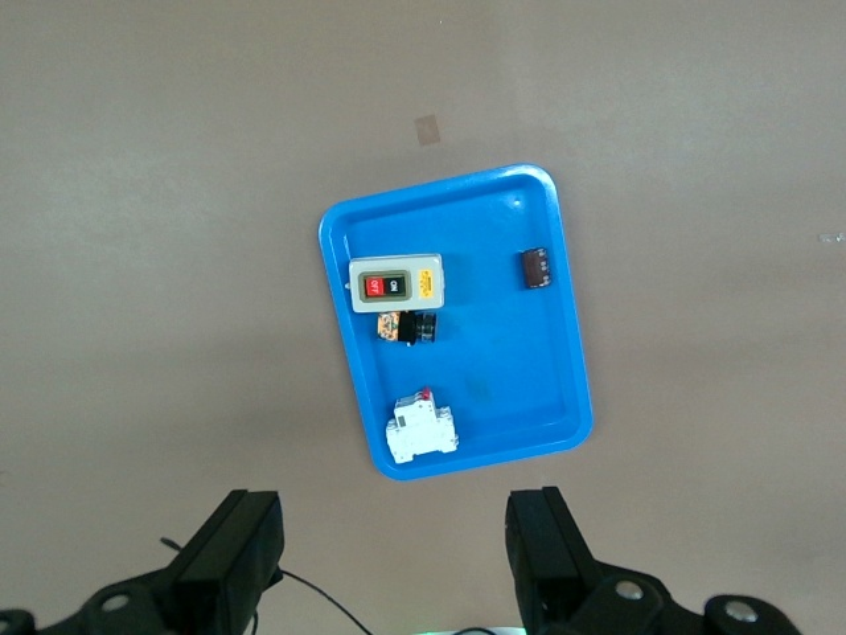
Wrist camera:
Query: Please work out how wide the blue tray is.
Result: Roughly 26.2 centimetres.
